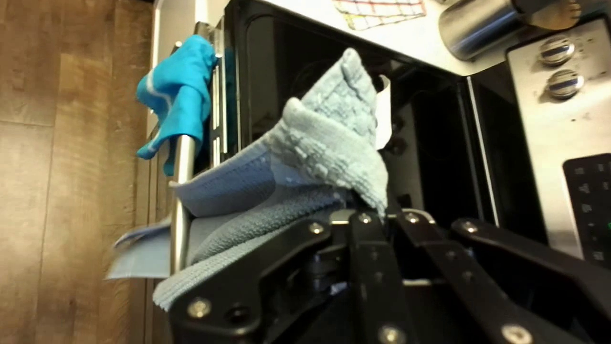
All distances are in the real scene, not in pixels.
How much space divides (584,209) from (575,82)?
0.717ft

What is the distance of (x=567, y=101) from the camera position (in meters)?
0.614

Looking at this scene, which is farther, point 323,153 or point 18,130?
point 18,130

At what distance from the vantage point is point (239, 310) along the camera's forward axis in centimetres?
8.7

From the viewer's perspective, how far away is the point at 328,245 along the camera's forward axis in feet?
0.397

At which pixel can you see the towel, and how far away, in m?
(334, 153), 0.139 m

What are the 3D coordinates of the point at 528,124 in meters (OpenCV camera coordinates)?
(0.413, -0.090, 0.657)

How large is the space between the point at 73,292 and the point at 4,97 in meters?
0.672

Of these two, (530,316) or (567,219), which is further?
(567,219)

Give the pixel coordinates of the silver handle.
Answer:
(180,234)

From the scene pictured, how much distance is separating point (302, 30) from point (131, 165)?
38.47 inches

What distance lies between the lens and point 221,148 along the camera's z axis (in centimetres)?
49.2

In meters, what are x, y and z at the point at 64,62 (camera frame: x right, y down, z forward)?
(-0.881, -0.398, 1.269)

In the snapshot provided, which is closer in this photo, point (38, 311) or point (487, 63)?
point (487, 63)

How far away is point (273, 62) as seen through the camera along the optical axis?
0.562 meters

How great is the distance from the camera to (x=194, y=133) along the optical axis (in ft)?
1.625

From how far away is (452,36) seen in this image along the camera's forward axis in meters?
0.794

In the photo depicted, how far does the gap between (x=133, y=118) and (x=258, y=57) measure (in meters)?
1.006

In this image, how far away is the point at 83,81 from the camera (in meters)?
1.290
